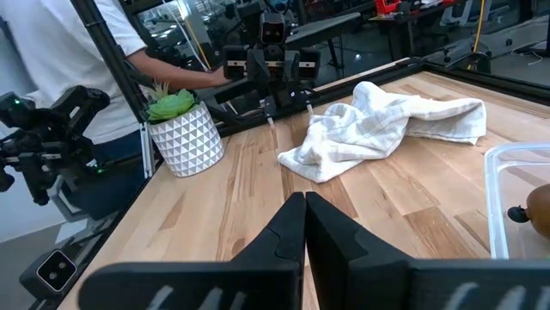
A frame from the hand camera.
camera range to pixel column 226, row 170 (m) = 0.571
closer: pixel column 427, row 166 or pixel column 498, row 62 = pixel column 427, row 166
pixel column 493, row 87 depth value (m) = 0.510
